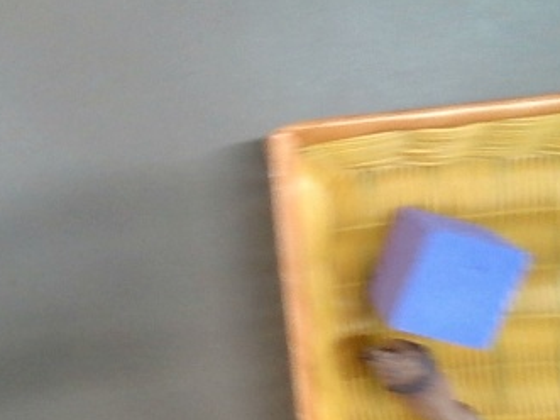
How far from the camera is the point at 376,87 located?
0.432 m

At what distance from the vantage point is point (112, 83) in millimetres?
422

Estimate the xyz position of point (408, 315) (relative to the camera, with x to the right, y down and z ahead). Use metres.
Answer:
(0.071, 0.060, 0.381)

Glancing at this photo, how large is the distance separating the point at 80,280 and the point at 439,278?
0.231 meters

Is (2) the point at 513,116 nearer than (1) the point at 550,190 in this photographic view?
Yes

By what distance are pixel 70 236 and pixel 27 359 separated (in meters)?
0.096

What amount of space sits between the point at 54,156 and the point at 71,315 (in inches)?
4.32

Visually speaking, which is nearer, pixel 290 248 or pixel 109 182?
pixel 290 248

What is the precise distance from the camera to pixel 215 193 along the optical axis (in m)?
0.432

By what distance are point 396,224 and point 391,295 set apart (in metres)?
0.053

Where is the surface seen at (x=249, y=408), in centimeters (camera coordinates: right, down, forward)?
(-2.1, 13.9, 44.8)

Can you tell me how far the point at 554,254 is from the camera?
446 millimetres

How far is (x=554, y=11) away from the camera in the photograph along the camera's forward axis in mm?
434

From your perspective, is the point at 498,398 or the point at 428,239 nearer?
the point at 428,239

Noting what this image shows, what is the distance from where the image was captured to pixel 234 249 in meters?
0.436

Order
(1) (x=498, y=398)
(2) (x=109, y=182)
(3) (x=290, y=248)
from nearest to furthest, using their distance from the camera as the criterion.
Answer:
1. (3) (x=290, y=248)
2. (2) (x=109, y=182)
3. (1) (x=498, y=398)

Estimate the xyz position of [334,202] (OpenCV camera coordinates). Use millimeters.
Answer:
(33, -4, 426)

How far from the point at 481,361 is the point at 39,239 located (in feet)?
1.010

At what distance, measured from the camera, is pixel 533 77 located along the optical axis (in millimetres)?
437

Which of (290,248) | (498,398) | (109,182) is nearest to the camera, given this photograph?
(290,248)

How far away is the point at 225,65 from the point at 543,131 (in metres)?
0.189

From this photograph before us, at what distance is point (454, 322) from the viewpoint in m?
0.385

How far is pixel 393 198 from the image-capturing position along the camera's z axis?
0.432 metres
